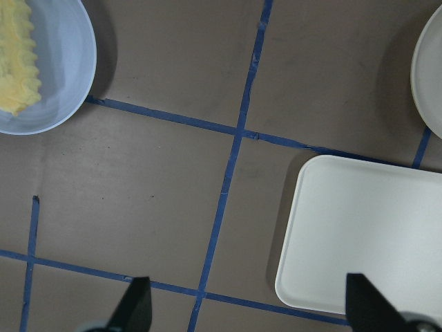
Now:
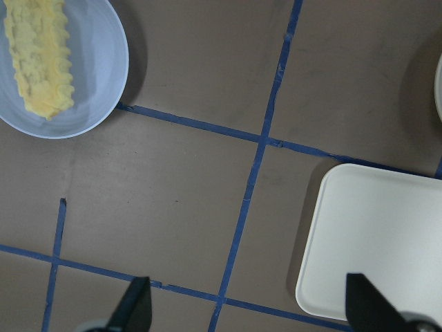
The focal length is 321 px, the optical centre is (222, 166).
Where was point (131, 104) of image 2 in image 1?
[102, 97]
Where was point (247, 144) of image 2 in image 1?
[223, 136]
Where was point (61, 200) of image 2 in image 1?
[34, 197]
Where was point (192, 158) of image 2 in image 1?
[167, 152]
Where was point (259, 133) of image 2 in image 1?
[235, 126]
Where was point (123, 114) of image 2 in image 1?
[94, 108]
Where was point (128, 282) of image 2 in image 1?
[106, 279]
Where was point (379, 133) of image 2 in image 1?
[356, 124]
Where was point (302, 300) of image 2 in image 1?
[282, 293]
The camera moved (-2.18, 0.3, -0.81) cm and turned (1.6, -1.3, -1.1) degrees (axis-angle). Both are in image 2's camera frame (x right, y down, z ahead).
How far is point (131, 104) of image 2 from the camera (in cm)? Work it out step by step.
In image 1: (102, 97)
Lens distortion: small
With the camera's turn undone = (102, 97) rotated by (-1.6, 1.3, 1.1) degrees = (112, 105)
Disparity in x = 112 - 131 = -19 px
Pixels from centre = 112 - 222 = -110 px
Depth = (focal length * move right - pixels from centre * move ahead) / disparity = (321 * (-2.18) - (-110) * (-0.81)) / (-19) = (-699.78 - 89.1) / (-19) = -788.88 / (-19) = 41.5 cm
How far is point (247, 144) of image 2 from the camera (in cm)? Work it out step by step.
In image 1: (223, 136)
Lens distortion: small
With the camera's turn undone = (223, 136) rotated by (-1.6, 1.3, 1.1) degrees = (231, 145)
Disparity in x = 231 - 247 = -16 px
Pixels from centre = 231 - 222 = 9 px
Depth = (focal length * move right - pixels from centre * move ahead) / disparity = (321 * (-2.18) - 9 * (-0.81)) / (-16) = (-699.78 - (-7.29)) / (-16) = -692.49 / (-16) = 43.3 cm
